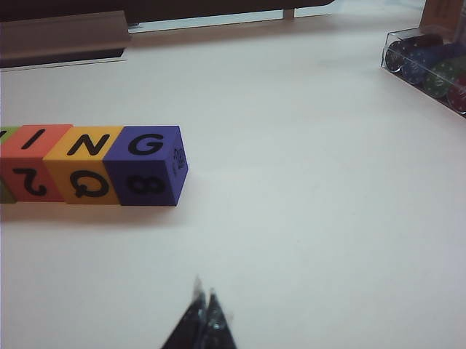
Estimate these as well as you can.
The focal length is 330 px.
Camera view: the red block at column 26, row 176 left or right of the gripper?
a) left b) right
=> a
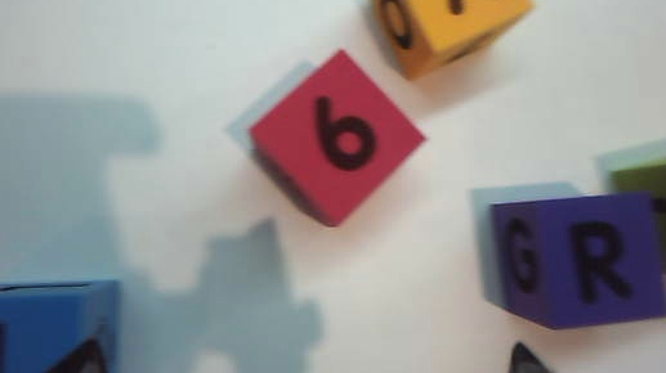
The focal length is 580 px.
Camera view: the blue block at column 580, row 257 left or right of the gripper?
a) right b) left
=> a
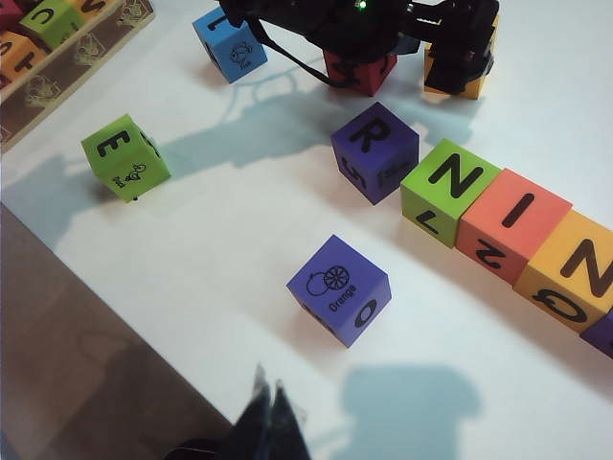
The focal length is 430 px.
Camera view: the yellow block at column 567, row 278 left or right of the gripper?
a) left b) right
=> b
